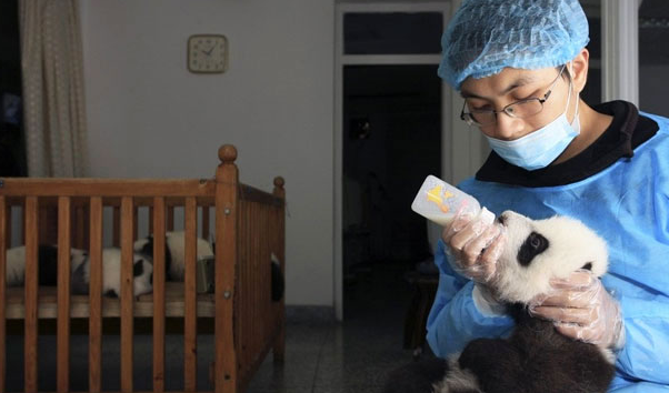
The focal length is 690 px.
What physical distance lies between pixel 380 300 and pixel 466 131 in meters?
1.95

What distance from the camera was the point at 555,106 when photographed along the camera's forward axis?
3.95 ft

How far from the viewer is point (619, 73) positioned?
211 cm

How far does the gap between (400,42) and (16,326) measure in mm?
3410

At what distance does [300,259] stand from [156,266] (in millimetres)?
2696

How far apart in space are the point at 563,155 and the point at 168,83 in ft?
13.7

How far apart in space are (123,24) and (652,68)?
153 inches

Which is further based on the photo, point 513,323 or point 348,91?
point 348,91

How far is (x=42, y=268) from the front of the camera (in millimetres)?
2692

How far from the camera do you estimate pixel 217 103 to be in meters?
5.03

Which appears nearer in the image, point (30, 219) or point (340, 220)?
point (30, 219)

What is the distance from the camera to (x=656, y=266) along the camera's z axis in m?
1.10

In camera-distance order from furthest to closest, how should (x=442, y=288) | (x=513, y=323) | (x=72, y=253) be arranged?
(x=72, y=253) → (x=442, y=288) → (x=513, y=323)

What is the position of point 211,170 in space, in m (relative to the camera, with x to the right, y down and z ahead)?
(-0.89, -0.19, 5.02)

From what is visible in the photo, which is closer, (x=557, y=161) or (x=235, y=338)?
(x=557, y=161)

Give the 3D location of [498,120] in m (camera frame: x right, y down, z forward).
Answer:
(0.29, -0.13, 1.21)

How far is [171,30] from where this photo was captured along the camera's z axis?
16.4ft

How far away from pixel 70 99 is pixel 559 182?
159 inches

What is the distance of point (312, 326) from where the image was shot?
491cm

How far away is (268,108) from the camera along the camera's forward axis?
5035mm

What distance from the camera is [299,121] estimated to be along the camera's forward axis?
16.5 ft

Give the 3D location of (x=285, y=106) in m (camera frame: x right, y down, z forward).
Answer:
(-0.36, -0.66, 5.04)

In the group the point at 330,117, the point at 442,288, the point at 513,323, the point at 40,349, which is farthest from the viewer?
the point at 330,117
